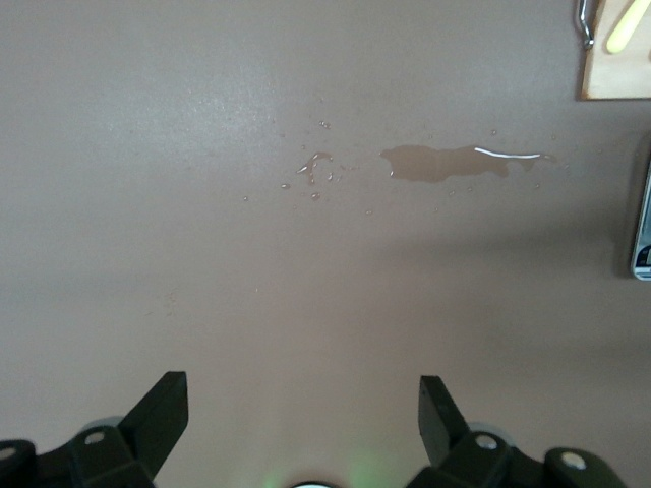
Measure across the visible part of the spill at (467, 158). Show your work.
True span ≈ 3.7 cm
Endpoints: (467, 175), (468, 146)
Apparent span = √((468 − 467)² + (175 − 146)²) = 29 px
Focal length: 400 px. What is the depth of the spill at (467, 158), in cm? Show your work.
Depth = focal length × true span / apparent span = 400 × 3.7 / 29 = 51.0 cm
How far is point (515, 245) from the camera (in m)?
0.552
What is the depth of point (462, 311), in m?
0.580
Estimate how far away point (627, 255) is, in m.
0.552
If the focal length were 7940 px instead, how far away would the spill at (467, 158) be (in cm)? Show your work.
Depth = focal length × true span / apparent span = 7940 × 3.7 / 29 = 1013.0 cm
